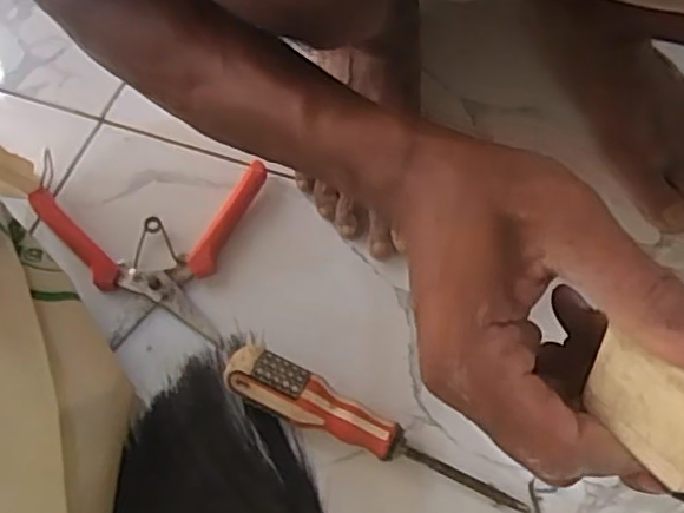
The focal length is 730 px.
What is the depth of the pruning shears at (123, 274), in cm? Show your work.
Edge pixels: (28, 195), (258, 195)
Actual size parallel to the image plane ≈ 16.1 cm
Apparent size = 258 - 28 = 230 px
Distance = focal length * actual size / apparent size = 730 * 16.1 / 230 = 51.1 cm
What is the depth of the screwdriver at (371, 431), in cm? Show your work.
Edge pixels: (227, 357), (526, 512)
Actual size parallel to the image plane ≈ 20.4 cm
Apparent size = sqrt((526 - 227)^2 + (512 - 357)^2) = 337 px
Distance = focal length * actual size / apparent size = 730 * 20.4 / 337 = 44.2 cm
